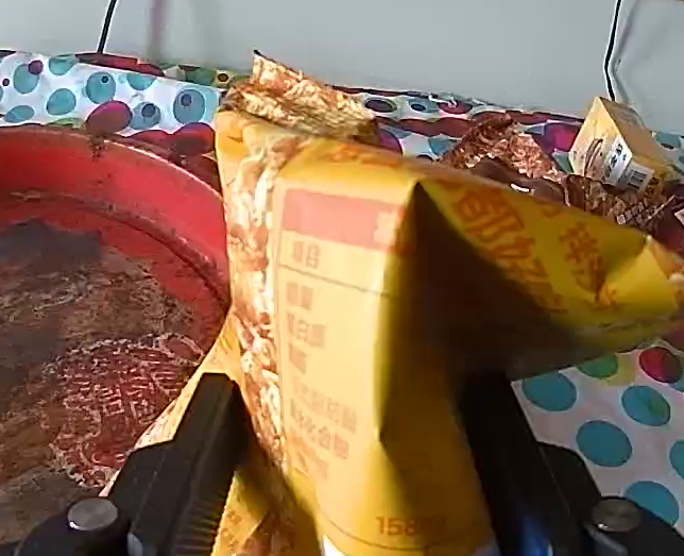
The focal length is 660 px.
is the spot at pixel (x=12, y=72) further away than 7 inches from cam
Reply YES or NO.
YES
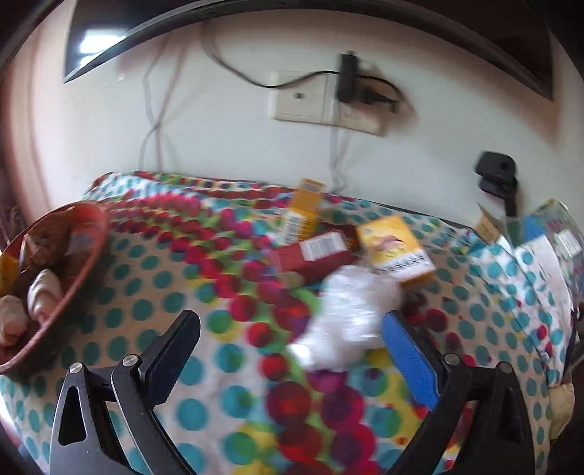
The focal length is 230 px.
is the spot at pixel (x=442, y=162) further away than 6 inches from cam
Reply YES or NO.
YES
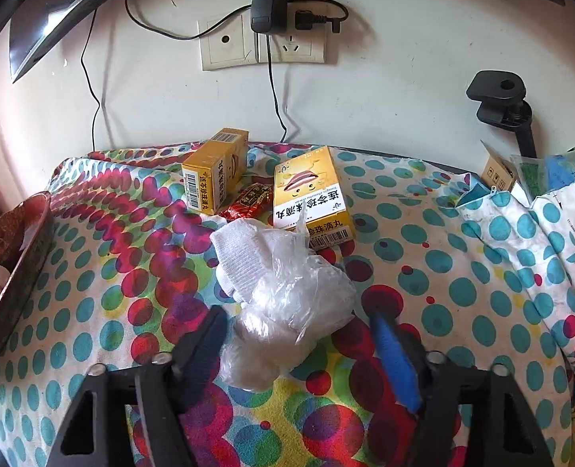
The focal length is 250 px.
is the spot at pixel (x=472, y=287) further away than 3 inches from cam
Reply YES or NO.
YES
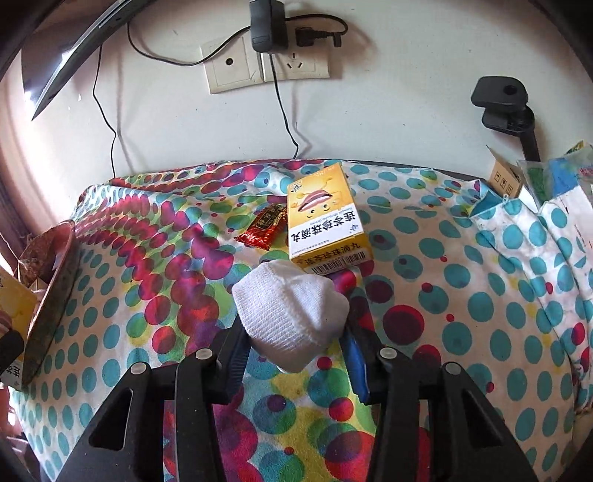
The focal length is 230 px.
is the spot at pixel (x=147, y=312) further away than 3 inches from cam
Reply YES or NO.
YES
